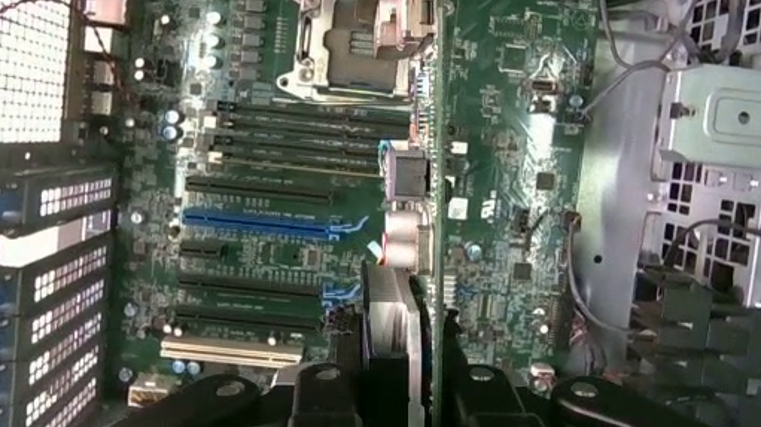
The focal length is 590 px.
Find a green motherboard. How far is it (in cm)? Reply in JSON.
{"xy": [256, 204], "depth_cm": 36.2}
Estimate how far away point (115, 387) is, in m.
0.37
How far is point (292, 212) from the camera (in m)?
0.36
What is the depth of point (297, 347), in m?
0.37
